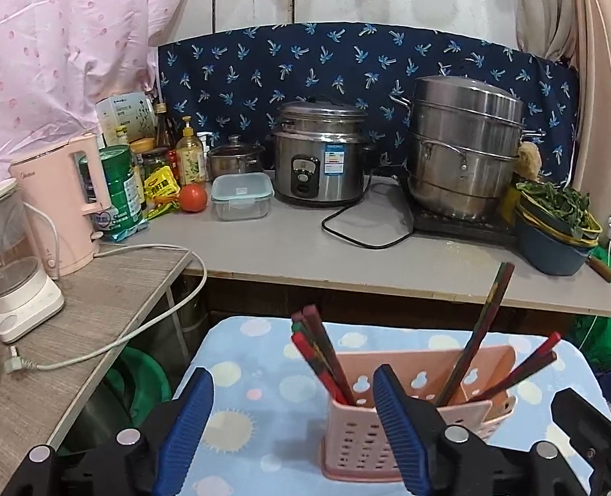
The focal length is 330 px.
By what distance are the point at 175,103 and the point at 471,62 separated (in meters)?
1.005

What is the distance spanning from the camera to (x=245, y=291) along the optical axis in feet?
2.384

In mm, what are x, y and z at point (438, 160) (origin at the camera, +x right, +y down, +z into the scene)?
(294, -199, 667)

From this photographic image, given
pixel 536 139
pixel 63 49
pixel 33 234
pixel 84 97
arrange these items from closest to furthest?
pixel 33 234
pixel 63 49
pixel 84 97
pixel 536 139

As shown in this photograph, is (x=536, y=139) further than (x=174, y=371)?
Yes

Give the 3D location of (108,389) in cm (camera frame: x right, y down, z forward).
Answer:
(-37.6, 26.2, 49.8)

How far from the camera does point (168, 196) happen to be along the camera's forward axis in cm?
81.8

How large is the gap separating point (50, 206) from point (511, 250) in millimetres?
998

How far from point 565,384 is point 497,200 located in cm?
45.3

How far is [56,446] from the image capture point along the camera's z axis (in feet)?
0.752

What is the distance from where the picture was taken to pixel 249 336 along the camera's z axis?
1.612 feet

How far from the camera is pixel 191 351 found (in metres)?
0.734

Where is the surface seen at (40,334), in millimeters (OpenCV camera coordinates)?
(-404, 119, 365)

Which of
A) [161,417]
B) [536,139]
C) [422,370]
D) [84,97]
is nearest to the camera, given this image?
[161,417]

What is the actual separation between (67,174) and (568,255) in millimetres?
1030

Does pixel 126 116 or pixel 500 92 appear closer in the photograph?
pixel 500 92

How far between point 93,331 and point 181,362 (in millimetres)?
347

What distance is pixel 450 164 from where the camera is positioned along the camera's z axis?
2.124 feet

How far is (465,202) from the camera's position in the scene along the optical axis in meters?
0.680

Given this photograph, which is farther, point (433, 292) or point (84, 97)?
point (84, 97)

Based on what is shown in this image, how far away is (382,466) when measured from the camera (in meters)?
0.269

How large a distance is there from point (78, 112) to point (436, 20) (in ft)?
3.780

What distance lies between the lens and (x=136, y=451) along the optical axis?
2.37 inches
